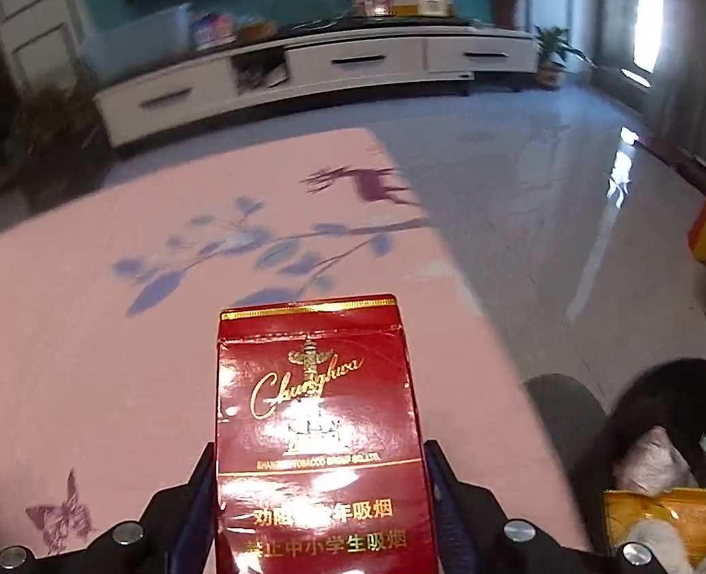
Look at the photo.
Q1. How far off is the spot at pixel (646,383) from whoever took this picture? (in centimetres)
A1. about 22.3 cm

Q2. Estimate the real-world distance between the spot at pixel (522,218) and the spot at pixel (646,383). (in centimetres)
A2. about 93.8 cm

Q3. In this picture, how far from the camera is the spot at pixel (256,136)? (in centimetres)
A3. about 164.1 cm

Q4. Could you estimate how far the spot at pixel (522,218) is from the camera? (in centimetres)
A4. about 108.6 cm

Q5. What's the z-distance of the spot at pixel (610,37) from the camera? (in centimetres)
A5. about 194.7 cm

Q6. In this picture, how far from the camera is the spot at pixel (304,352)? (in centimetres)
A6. about 12.2 cm

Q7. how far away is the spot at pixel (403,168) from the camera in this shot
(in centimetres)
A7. about 130.8 cm

